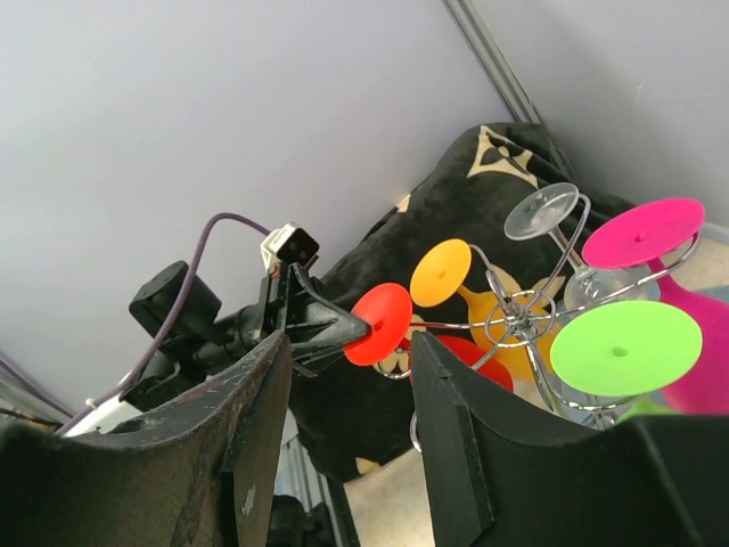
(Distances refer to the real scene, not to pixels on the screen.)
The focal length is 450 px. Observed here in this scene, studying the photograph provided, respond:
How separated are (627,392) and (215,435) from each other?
0.219 m

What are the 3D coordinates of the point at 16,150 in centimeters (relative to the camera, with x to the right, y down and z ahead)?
(-52.8, -19.1, 66.9)

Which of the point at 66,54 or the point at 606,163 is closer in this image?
the point at 66,54

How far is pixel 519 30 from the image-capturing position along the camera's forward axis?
0.690m

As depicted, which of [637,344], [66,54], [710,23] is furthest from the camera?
[66,54]

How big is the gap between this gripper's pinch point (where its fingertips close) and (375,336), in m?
0.220

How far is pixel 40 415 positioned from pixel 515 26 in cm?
105.2

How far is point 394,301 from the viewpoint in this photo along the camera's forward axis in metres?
0.372

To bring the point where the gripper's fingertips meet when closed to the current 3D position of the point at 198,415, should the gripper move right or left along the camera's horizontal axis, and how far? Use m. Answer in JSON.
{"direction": "left", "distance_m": 0.026}

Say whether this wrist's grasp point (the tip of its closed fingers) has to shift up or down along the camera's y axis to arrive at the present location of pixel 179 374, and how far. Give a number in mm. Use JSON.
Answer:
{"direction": "down", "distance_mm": 77}

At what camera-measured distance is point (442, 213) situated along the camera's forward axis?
69.8 centimetres

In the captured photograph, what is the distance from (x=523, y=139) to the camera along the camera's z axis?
74.2cm

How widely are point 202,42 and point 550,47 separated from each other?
1.738 ft

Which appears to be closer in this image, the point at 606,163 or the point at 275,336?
the point at 275,336

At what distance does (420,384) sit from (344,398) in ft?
2.012

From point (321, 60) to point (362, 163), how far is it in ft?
0.597

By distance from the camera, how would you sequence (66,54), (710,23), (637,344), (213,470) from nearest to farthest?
(213,470) < (637,344) < (710,23) < (66,54)

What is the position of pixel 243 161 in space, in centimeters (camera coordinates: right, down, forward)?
(-20.6, -19.7, 75.6)

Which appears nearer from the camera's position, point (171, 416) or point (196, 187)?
point (171, 416)

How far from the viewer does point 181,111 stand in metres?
0.706

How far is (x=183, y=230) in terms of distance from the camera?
771 mm

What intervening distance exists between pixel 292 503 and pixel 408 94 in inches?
27.52

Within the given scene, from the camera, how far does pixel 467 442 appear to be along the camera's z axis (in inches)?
3.01

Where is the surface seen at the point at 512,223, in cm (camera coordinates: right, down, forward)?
(13.1, -4.7, 39.4)

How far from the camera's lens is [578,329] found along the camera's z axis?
27.2 cm

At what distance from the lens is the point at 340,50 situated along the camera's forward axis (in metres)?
0.733

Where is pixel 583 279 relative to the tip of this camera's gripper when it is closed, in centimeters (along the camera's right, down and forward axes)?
(20.1, -1.8, 25.1)
